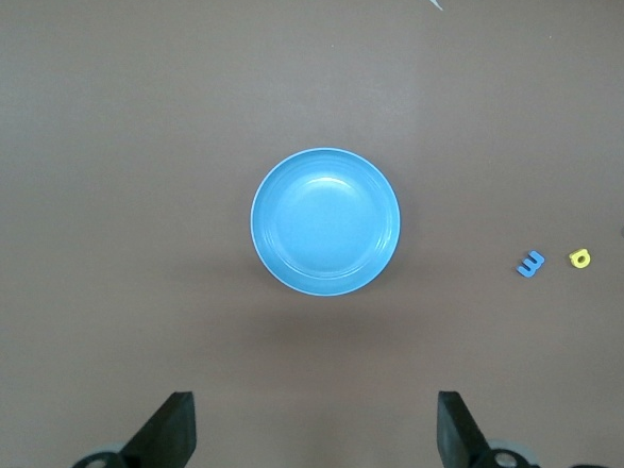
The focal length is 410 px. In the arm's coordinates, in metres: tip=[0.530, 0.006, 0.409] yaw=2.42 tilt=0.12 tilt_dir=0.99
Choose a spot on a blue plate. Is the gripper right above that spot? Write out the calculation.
Blue plate: at (324, 221)
Where the gripper would land: (330, 229)
Gap right in the image ~ -0.007 m
Gap up in the image ~ 0.011 m
Image right, in the arm's axes = (cos(yaw), sin(yaw)) = (cos(2.42), sin(2.42)) = (-0.751, 0.661)
Image up, in the arm's axes = (-sin(yaw), cos(yaw)) = (-0.661, -0.751)
Move = gap right * image right + gap up * image up = -0.007 * (-0.751, 0.661) + 0.011 * (-0.661, -0.751) = (-0.002, -0.013) m
Target = tip + move = (0.530, 0.006) + (-0.002, -0.013) = (0.528, -0.007) m
Length of the move = sqrt((-0.002)**2 + (-0.013)**2) = 0.013 m
Lined up (within 0.02 m)? 0.013 < 0.02, so yes
